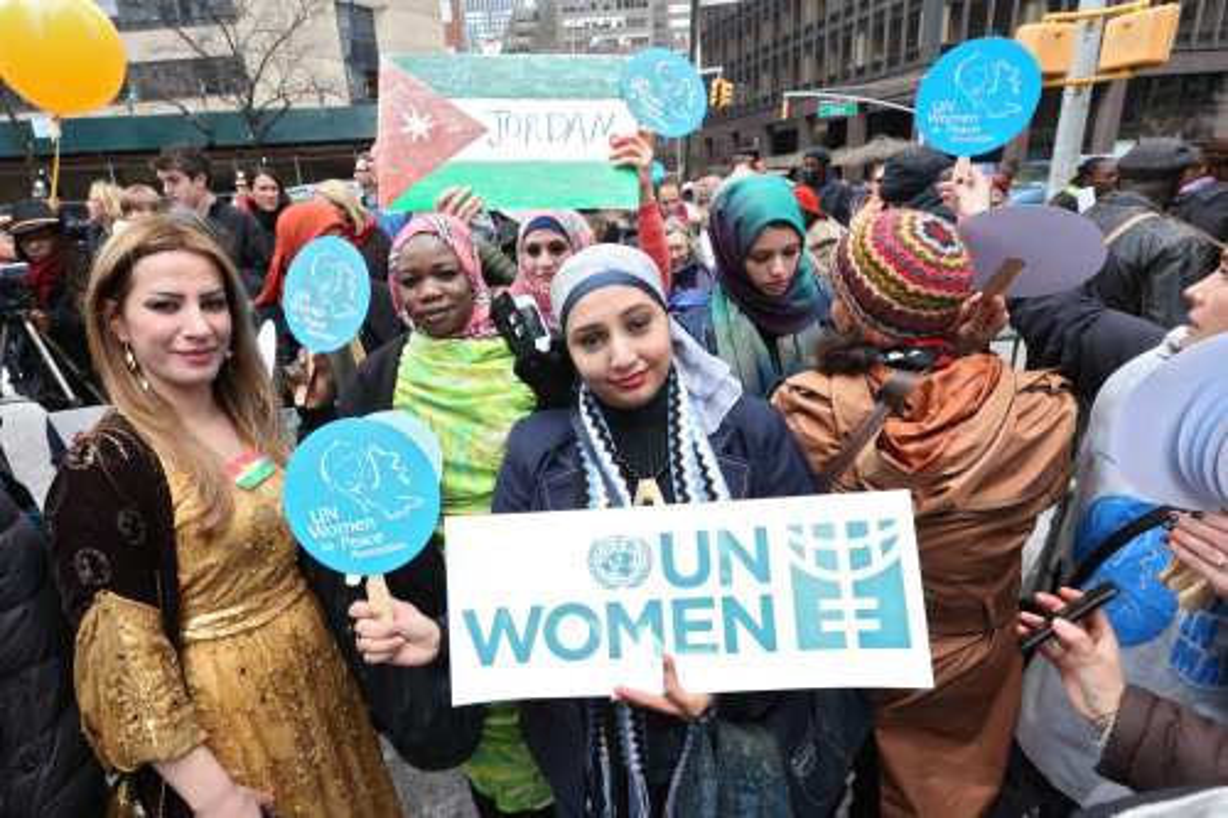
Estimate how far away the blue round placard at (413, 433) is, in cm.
158.1
